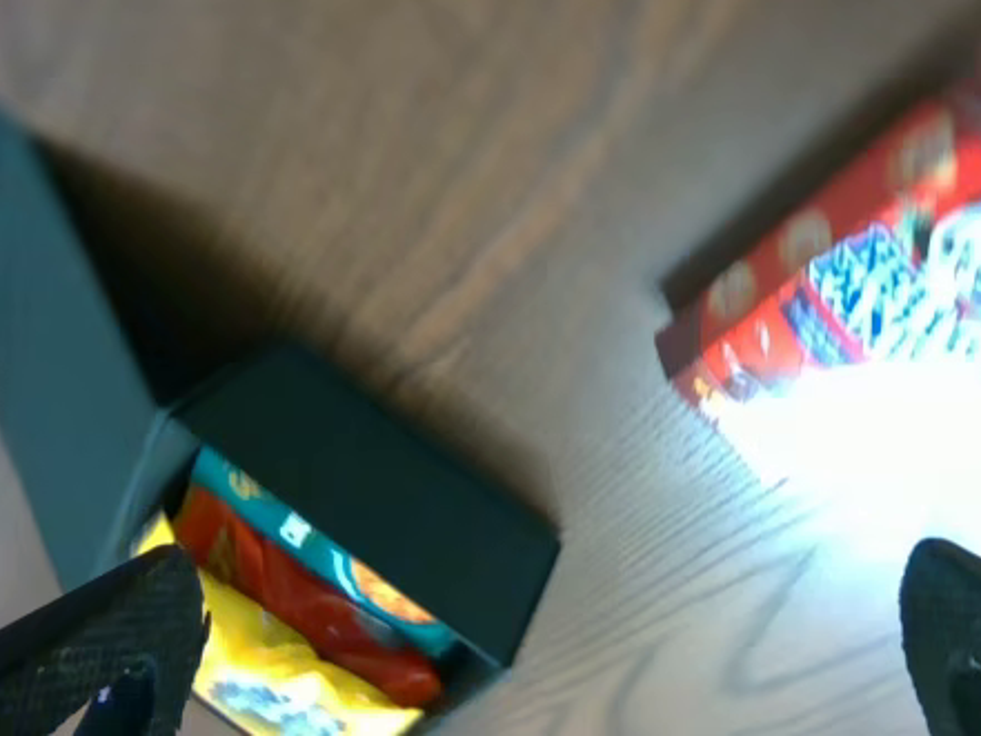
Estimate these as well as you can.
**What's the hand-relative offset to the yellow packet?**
Estimate: 0.129 meters to the left, 0.239 meters down and 0.177 meters forward.

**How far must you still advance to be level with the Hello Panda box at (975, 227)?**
It's 0.131 meters.

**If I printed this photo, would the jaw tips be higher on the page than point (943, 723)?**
Yes.

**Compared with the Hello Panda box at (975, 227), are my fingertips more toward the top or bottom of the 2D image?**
The fingertips are nearer the bottom of the 2D image than the Hello Panda box at (975, 227).

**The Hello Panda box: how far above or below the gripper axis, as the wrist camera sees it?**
It's 0.012 meters up.

